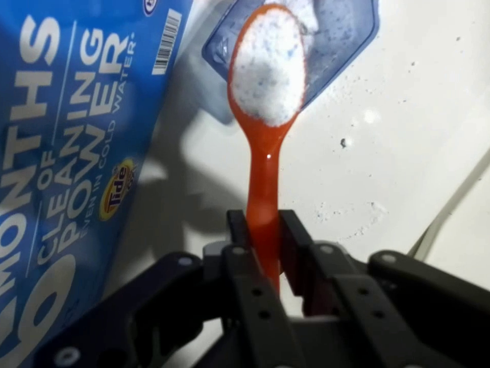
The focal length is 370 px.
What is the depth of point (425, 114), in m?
0.242
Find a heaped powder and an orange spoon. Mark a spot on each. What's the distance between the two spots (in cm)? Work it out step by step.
Heaped powder: at (267, 86), depth ≈ 15.4 cm
Orange spoon: at (265, 136), depth ≈ 16.0 cm
Offset across the image ≈ 2.0 cm
Depth offset = 16.0 − 15.4 = 0.6 cm
Distance = √(offset across the image² + depth offset²) = √(2.0² + 0.6²) = 2.1 cm
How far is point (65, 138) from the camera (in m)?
0.168
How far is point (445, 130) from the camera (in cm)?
24.2
